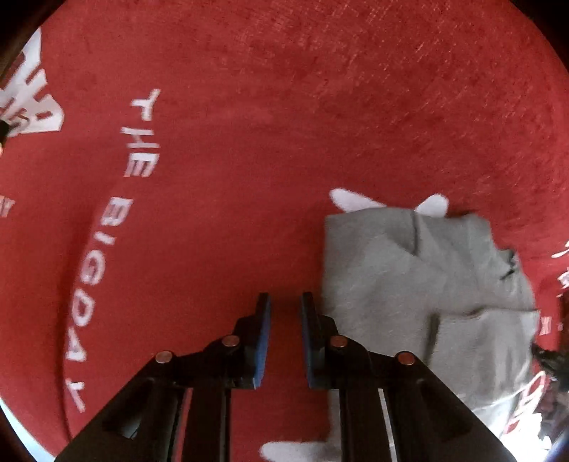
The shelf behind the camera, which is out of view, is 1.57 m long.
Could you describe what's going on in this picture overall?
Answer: A dark two-fingered gripper reaches in from the bottom edge over a red surface printed with white letters and shapes. A grey piece of fabric that looks like a small garment lies on the right side, partly beneath one of the fingers.
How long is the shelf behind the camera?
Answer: The shelf behind the camera is 1.57 m long.
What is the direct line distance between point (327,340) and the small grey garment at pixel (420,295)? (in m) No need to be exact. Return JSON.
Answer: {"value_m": 0.09}
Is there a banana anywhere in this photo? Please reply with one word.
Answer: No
